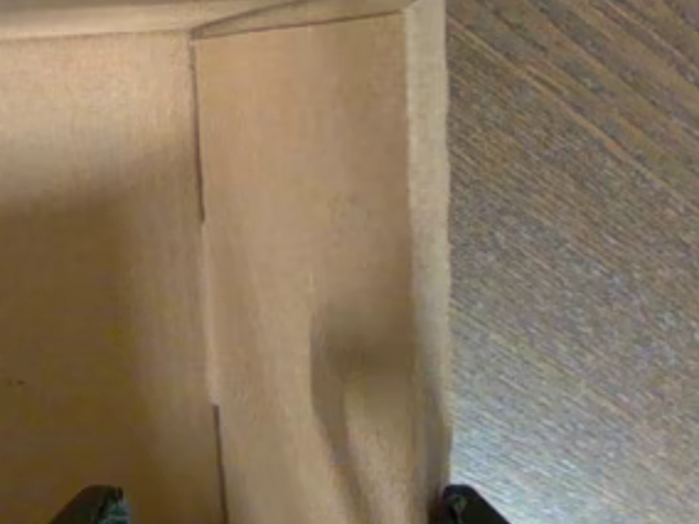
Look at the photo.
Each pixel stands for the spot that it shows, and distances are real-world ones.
Query: What distance is there between pixel [673, 126] and pixel [628, 50]?
Result: roughly 0.022 metres
Query: What distance is there between pixel [463, 338] and pixel [596, 99]?
Result: roughly 0.066 metres
Query: What distance is there between pixel [626, 20] and pixel [577, 50]?
Result: roughly 0.013 metres
Query: What's the depth of pixel [463, 338] in this frame?
Result: roughly 0.202 metres
